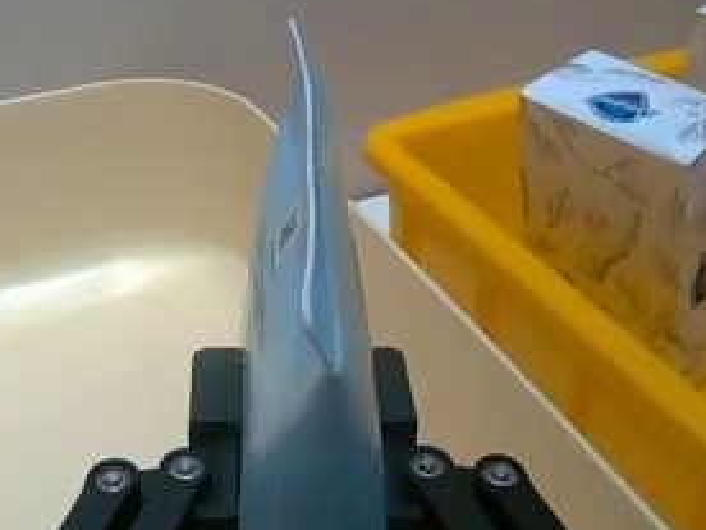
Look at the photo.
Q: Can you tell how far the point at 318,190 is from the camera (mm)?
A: It's 161 mm away.
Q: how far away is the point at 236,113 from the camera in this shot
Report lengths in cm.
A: The point at 236,113 sits about 36.3 cm away.
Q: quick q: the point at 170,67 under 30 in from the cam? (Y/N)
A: Y
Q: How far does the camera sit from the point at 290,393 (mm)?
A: Its depth is about 154 mm.
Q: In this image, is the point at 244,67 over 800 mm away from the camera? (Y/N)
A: N
